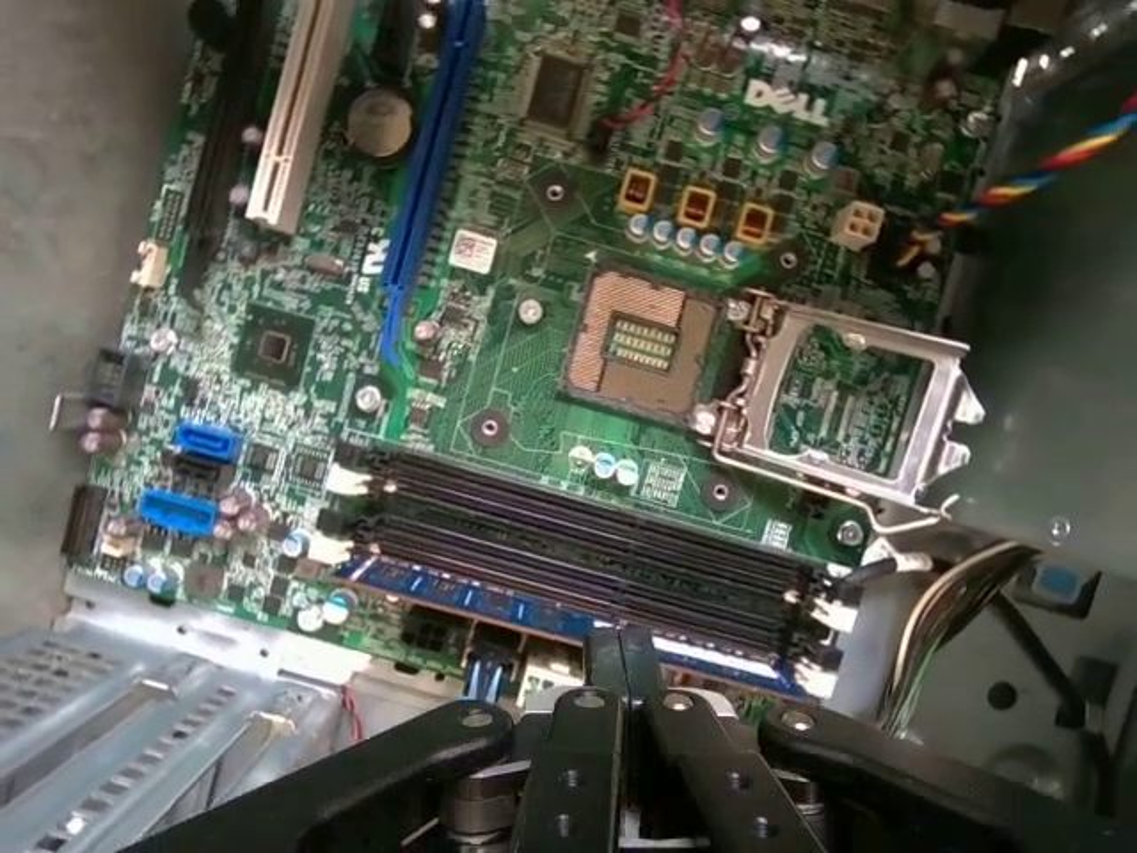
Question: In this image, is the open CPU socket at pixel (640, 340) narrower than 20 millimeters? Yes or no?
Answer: no

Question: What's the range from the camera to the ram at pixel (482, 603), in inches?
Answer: The depth is 7.7 inches.

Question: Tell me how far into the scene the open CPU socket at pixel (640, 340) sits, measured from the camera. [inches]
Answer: Looks like 8.6 inches.

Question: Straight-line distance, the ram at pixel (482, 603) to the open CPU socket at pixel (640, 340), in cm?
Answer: Straight line: 9.3 centimeters.

